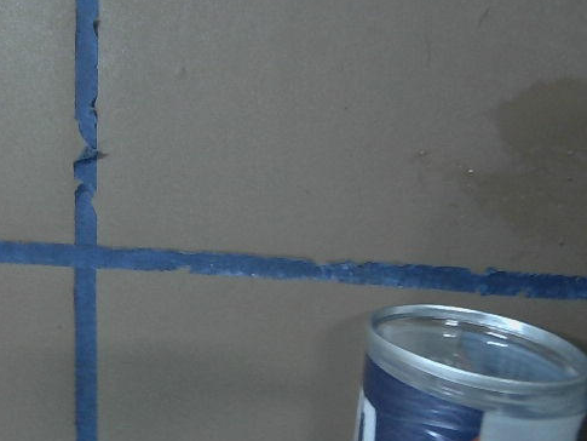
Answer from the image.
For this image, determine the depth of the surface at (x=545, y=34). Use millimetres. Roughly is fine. 215 millimetres
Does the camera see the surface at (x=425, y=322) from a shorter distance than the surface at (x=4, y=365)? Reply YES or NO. YES
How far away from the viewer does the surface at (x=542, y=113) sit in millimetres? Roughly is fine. 218 millimetres
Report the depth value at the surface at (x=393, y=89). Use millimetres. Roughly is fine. 226 millimetres
